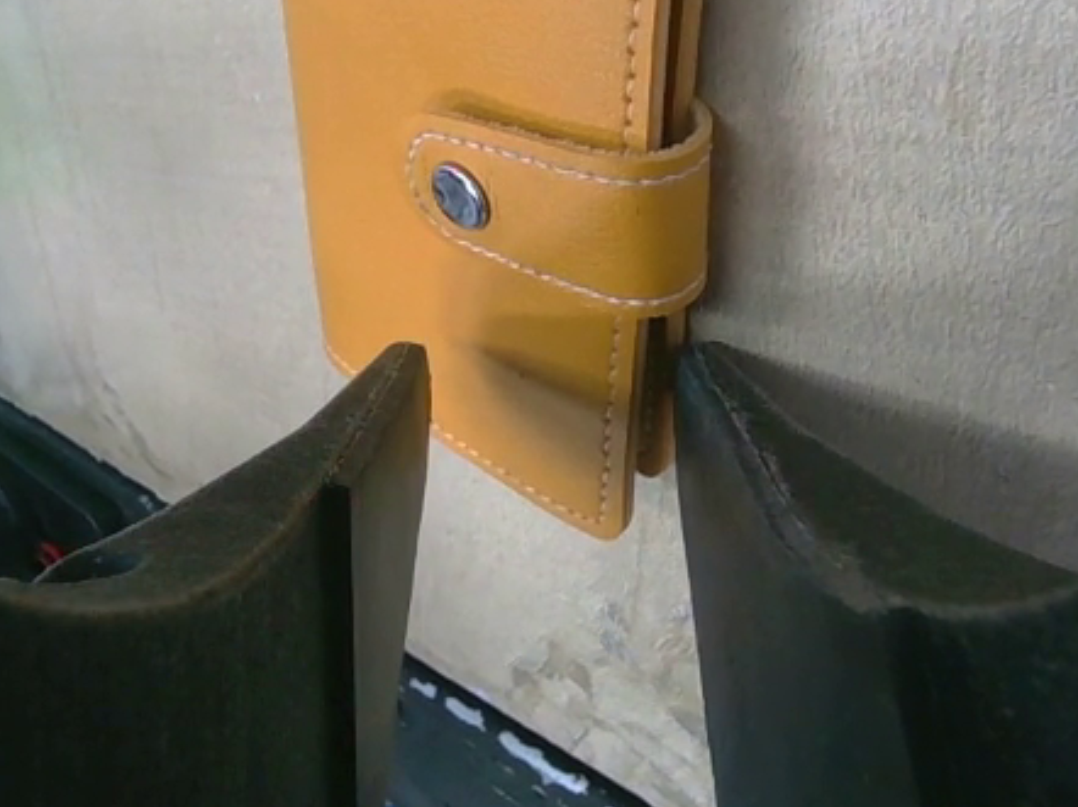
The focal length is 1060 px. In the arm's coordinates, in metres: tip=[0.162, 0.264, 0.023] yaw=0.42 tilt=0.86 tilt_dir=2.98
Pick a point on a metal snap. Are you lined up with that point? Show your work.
Metal snap: pixel (459, 196)
Where the gripper would land if it went straight down: (549, 364)
Error right in the picture ≈ -0.008 m
Error up in the picture ≈ 0.026 m
Picture right, in the arm's axes = (cos(yaw), sin(yaw)) = (cos(0.42), sin(0.42)) = (0.913, 0.408)
Picture up, in the arm's axes = (-sin(yaw), cos(yaw)) = (-0.408, 0.913)
Move = error right × picture right + error up × picture up = -0.008 × (0.913, 0.408) + 0.026 × (-0.408, 0.913) = (-0.018, 0.020) m
Target = tip + move = (0.162, 0.264) + (-0.018, 0.020) = (0.144, 0.284) m
Distance to move = √((-0.018)² + 0.020²) = 0.027 m
Lined up (within 0.02 m)? 0.027 ≥ 0.02, so no
